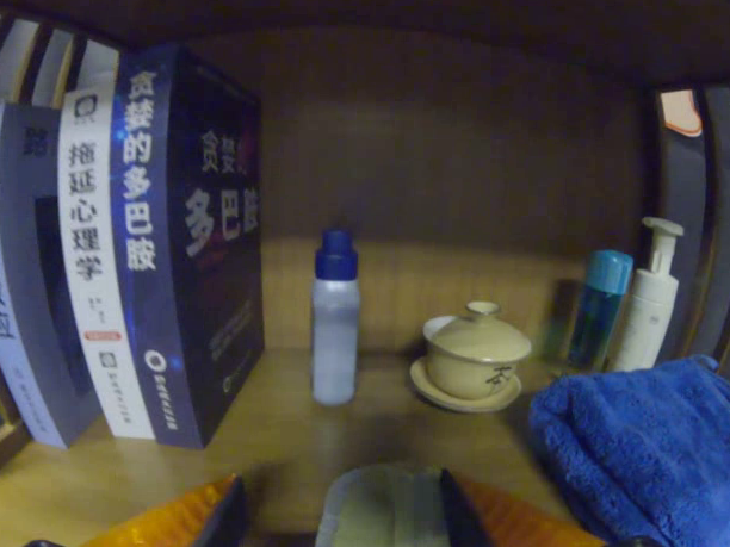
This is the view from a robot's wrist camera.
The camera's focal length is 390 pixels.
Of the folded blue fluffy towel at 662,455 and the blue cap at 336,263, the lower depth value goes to the folded blue fluffy towel.
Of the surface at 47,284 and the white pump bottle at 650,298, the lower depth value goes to the surface at 47,284.
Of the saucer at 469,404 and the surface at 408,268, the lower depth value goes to the saucer at 469,404.
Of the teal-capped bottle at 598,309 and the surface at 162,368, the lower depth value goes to the surface at 162,368.
